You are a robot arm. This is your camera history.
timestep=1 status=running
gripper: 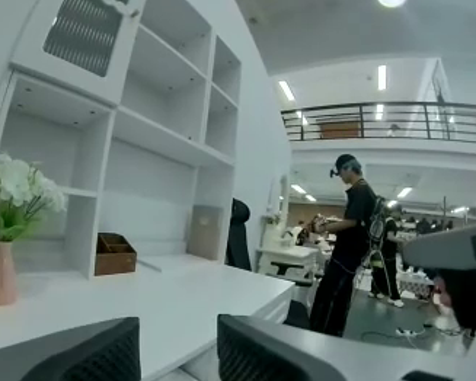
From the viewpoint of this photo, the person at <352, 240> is 1.8 m away.
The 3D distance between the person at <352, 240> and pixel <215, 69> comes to 1.6 m.
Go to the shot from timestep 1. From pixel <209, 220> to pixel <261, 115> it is 1.3 m.
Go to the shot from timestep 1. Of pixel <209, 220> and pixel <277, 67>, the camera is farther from pixel <277, 67>.
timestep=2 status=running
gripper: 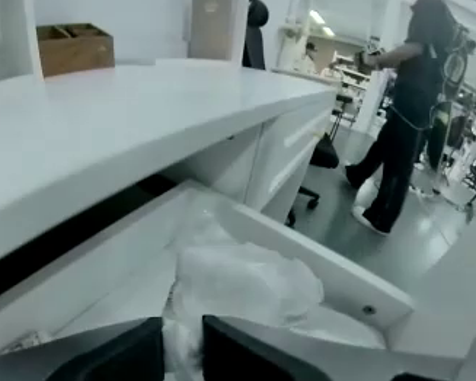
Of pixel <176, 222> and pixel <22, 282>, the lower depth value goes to pixel <22, 282>.
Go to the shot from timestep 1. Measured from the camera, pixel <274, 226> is 2.2 m away.
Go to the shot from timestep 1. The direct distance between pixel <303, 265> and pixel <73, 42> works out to 1.7 m.
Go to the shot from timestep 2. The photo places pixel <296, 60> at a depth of 1.7 m.
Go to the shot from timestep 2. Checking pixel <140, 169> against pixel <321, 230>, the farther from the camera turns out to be pixel <321, 230>.
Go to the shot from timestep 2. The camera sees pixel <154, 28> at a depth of 0.6 m.
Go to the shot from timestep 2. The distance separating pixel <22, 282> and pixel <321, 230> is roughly 1.3 m.
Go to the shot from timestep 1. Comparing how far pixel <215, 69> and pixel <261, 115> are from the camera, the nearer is pixel <215, 69>.
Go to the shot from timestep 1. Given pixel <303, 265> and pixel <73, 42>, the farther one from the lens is pixel <303, 265>.
